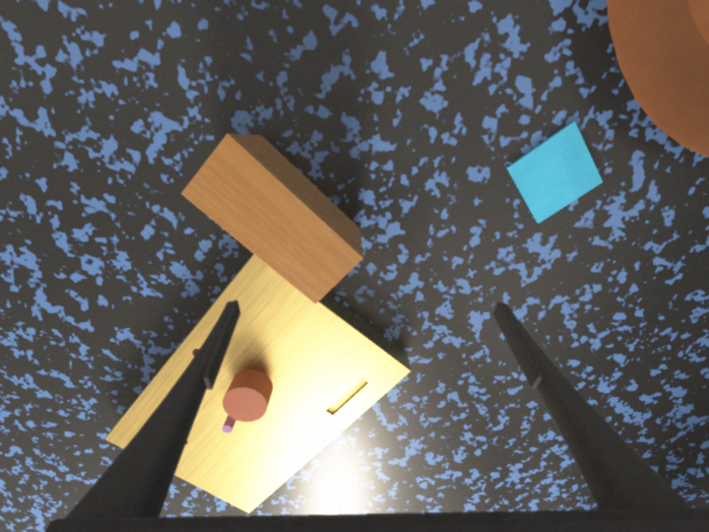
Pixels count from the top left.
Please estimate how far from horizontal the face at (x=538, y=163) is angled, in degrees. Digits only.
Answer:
0
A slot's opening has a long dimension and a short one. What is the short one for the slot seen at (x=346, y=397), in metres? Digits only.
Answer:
0.008
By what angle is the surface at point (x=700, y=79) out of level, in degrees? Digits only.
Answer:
18
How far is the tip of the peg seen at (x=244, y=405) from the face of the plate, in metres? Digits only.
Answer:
0.019
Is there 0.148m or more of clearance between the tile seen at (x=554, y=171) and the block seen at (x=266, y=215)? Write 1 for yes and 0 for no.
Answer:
0
